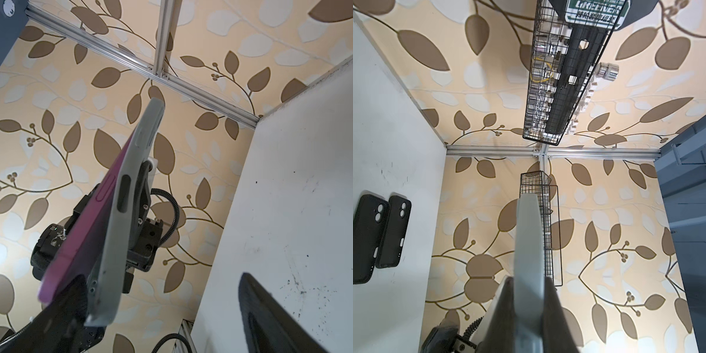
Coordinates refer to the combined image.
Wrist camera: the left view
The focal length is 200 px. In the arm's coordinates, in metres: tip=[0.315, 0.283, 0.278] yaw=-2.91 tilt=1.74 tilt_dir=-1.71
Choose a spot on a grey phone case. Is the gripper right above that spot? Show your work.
Grey phone case: at (117, 244)
Spot straight below the gripper: (160, 285)
Offset right in the image ≈ 0.009 m (measured parallel to the ground, though from here the point appears left of the landing spot)
Offset up in the image ≈ -0.002 m
Image right, in the arm's axes = (cos(yaw), sin(yaw)) = (cos(-2.91), sin(-2.91)) = (-0.973, -0.230)
Image up, in the arm's axes = (-sin(yaw), cos(yaw)) = (0.230, -0.973)
Move = offset right × image right + offset up × image up = 0.009 × (-0.973, -0.230) + (-0.002) × (0.230, -0.973) = (-0.009, 0.000) m
Target = tip + move = (0.315, 0.283) + (-0.009, 0.000) = (0.306, 0.283) m
Distance to move = √((-0.009)² + 0.000²) = 0.009 m
Lined up (within 0.02 m)? 0.009 < 0.02, so yes
